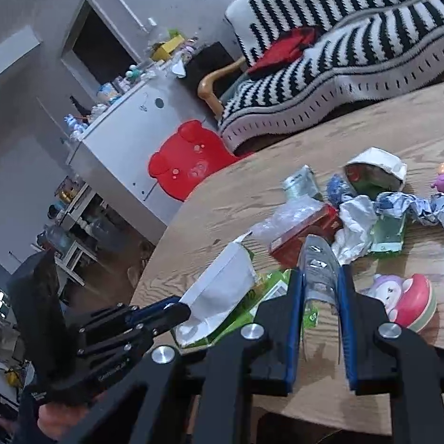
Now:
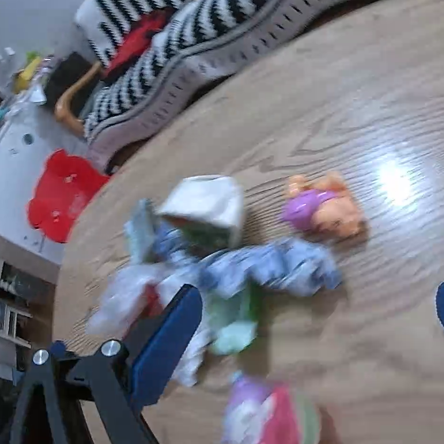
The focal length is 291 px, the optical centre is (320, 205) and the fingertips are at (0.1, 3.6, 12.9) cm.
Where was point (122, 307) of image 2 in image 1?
[293, 220]
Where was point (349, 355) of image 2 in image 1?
out of view
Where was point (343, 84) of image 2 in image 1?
out of view
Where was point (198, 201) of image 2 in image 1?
[384, 160]
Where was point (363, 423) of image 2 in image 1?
out of view
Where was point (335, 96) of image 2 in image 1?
out of view
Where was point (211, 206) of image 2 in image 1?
[391, 165]
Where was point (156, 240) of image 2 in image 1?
[329, 187]
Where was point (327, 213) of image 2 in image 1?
out of view
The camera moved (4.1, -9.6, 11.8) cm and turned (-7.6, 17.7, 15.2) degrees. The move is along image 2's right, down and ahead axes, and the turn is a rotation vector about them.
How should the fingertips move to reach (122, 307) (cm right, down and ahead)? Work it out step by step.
Same point in image 1: (293, 220)
Lens distortion: too large to triangulate
Depth by eye ≈ 20.1 cm
Right of the camera ≈ -17.5 cm
Down from the camera ≈ 9.0 cm
From the fingertips = (right, down, depth) − fingertips = (-17.5, 9.0, 20.1) − (0.1, 3.6, 12.9) = (-17.6, 5.4, 7.2) cm
If I closed now, would that point be between the fingertips? no
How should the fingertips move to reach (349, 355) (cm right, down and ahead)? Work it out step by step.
Same point in image 1: out of view, so can't triangulate
Depth by eye ≈ 16.6 cm
Right of the camera ≈ 1.8 cm
Down from the camera ≈ 9.5 cm
From the fingertips = (right, down, depth) − fingertips = (1.8, 9.5, 16.6) − (0.1, 3.6, 12.9) = (1.7, 5.9, 3.7) cm
If I closed now, would that point be between the fingertips? no
